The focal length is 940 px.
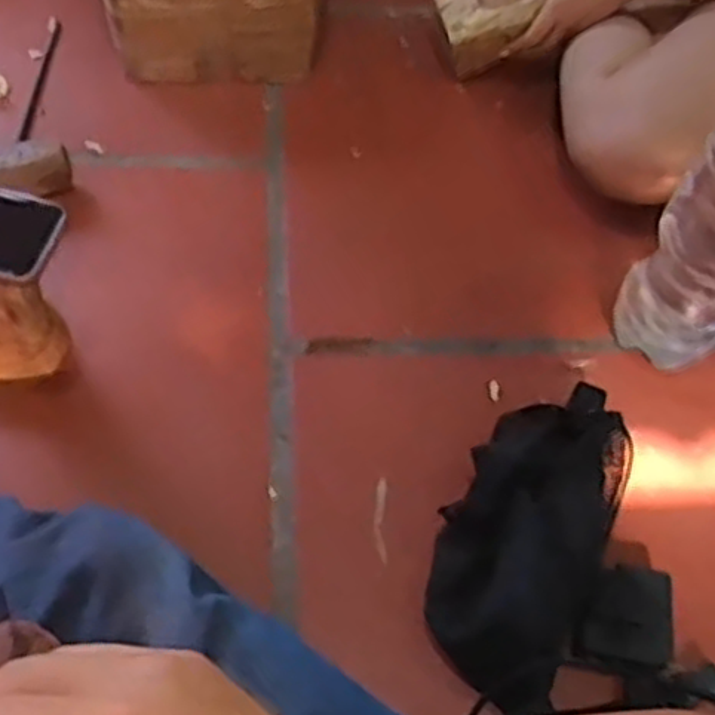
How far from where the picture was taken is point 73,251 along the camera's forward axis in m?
0.931

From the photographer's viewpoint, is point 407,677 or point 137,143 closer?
point 407,677

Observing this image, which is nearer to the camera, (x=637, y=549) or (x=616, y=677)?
(x=616, y=677)

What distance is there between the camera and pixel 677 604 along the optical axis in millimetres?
760

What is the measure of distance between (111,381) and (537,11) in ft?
1.955

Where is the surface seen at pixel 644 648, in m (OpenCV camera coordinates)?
(0.217, 0.221, 0.716)

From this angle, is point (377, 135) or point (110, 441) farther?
point (377, 135)

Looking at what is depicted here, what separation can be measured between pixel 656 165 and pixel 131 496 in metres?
0.576

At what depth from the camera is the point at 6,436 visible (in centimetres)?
82.6

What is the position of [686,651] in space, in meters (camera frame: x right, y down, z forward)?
(0.255, 0.229, 0.735)

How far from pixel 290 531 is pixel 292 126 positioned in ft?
1.528

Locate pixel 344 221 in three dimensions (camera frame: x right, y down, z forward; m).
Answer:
(-0.014, -0.140, 0.978)

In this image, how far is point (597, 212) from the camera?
38.89 inches

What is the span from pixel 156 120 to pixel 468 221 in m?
0.358

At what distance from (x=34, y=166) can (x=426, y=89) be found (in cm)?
44.9

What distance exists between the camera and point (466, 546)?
2.405ft

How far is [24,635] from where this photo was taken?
405mm

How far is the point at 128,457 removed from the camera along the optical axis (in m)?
0.824

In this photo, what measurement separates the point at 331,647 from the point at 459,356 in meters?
0.297

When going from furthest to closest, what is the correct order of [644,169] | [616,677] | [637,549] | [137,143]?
1. [137,143]
2. [644,169]
3. [637,549]
4. [616,677]

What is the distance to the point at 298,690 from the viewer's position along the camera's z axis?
1.712 ft

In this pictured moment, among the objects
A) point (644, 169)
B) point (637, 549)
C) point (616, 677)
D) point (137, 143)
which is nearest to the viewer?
point (616, 677)

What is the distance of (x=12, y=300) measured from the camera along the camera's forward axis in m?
0.775
